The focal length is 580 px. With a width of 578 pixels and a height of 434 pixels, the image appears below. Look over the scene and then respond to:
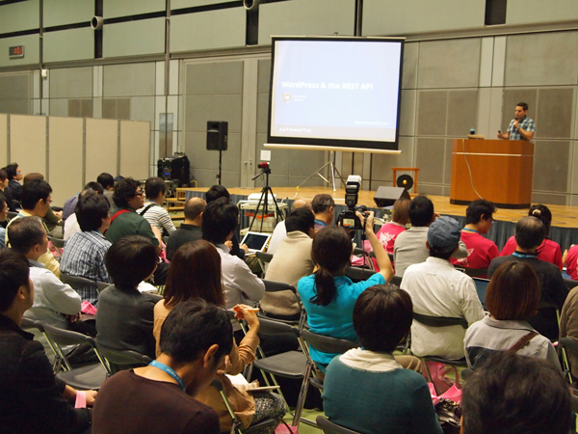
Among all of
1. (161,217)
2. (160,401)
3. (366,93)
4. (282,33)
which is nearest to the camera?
(160,401)

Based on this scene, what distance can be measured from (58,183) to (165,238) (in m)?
7.50

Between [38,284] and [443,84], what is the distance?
325 inches

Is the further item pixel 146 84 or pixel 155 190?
pixel 146 84

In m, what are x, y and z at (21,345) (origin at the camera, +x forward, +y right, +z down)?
(1.77, -0.82, 0.39)

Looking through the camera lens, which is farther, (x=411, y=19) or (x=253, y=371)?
(x=411, y=19)

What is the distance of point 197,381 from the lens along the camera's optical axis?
61.4 inches

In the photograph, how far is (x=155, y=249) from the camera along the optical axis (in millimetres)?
2615

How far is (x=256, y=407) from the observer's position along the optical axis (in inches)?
90.1

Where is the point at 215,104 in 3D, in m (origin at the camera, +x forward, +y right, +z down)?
(12.83, -1.64, -2.49)

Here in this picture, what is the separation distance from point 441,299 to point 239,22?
10.4 metres

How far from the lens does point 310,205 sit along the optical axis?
516cm

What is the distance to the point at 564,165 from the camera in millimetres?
8742

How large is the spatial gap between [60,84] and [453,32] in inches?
420

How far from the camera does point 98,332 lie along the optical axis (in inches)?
102

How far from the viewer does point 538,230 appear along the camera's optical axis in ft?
10.8

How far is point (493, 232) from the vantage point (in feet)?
21.9

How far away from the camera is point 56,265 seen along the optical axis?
369cm

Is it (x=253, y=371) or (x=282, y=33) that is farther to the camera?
(x=282, y=33)

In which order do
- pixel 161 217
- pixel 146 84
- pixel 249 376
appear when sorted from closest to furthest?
pixel 249 376
pixel 161 217
pixel 146 84

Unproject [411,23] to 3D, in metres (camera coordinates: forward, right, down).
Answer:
(9.88, 2.10, -3.30)

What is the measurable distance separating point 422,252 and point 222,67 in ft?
31.8

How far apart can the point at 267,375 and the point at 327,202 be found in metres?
1.57
